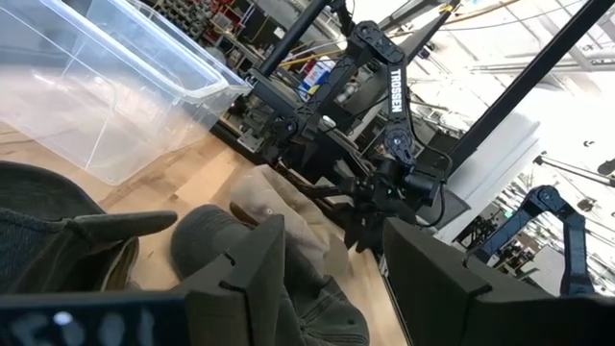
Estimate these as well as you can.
How much distance separates the camera from the spot at pixel (165, 100)? Round it. Use a full sentence.
=> From the viewpoint of this photo, the spot at pixel (165, 100) is 11 inches away.
What's the distance from my viewpoint to the spot at pixel (269, 314)? Round it. Use a full sentence.
=> The spot at pixel (269, 314) lies at roughly 3 inches from the camera.
How far off is the spot at pixel (388, 141) from whoever took this picture? Round it. Use a full sentence.
=> The camera is separated from the spot at pixel (388, 141) by 24 inches.
Depth check: is the spot at pixel (330, 86) in front of the spot at pixel (76, 98) from the camera's point of view? Yes or no?
=> No.
depth of the spot at pixel (117, 179)
Round it. Use a full sentence.
=> In this image, the depth of the spot at pixel (117, 179) is roughly 13 inches.
Please estimate how far the spot at pixel (330, 86) lies from the spot at pixel (269, 314). Round it. Use a full sentence.
=> From the spot at pixel (330, 86) to the spot at pixel (269, 314) it is 27 inches.
How far do you reckon the spot at pixel (165, 100) is from the spot at pixel (464, 285)? Round it. Use a full sentence.
=> Between the spot at pixel (165, 100) and the spot at pixel (464, 285), the distance is 11 inches.
